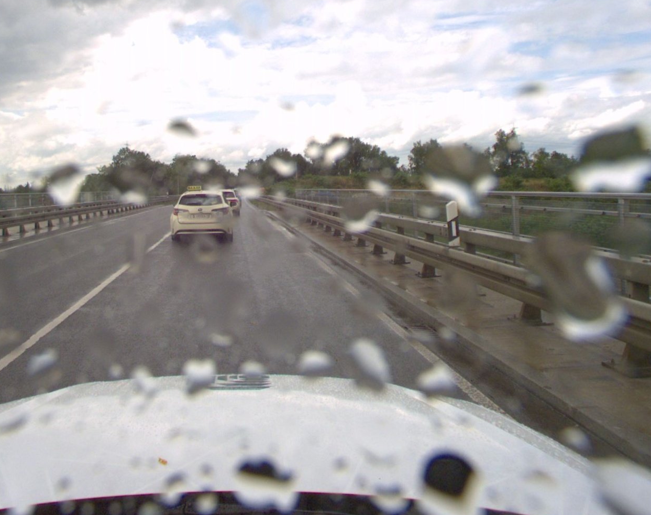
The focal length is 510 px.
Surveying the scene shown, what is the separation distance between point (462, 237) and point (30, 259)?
28.6 feet

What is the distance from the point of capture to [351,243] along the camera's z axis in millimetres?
12774

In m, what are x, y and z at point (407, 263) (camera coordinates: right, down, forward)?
(1.33, 0.06, 9.41)

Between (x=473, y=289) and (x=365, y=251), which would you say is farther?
(x=365, y=251)

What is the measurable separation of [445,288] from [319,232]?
8.69m

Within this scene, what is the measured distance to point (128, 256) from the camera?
10800 mm

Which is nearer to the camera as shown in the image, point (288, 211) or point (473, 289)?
point (473, 289)

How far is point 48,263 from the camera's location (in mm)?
9662

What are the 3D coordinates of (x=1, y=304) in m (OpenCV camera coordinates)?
(-4.22, 0.65, 6.09)

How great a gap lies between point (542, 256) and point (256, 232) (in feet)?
40.7

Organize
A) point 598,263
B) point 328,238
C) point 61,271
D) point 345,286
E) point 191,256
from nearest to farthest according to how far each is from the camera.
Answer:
point 598,263
point 345,286
point 61,271
point 191,256
point 328,238

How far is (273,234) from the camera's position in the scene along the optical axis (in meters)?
16.0

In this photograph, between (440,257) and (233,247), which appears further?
(233,247)

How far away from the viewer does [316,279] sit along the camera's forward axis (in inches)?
331

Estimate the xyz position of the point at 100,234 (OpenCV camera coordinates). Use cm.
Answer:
(-736, -67, 1565)

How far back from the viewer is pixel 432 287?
7463 mm

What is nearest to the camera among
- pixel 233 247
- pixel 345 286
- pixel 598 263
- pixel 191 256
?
pixel 598 263

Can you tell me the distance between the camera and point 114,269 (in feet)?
30.0

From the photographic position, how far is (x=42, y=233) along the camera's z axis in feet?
50.9

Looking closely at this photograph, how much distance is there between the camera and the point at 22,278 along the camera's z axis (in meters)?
7.99

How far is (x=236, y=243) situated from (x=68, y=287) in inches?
245

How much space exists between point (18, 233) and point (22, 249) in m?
4.07

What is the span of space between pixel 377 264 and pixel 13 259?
7628mm
